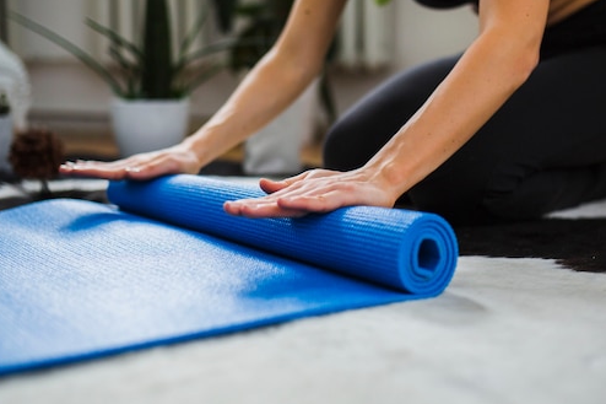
What would you say the width of the pine cone is?
0.08m
So how far away from us is the potted plant at <145, 73> in this picture?
2.52m
In the real world, how long is the white ceramic pot at <282, 139>?
0.20m
Tell me the distance from the viewpoint to the white ceramic pot at <282, 139>.
2.33m
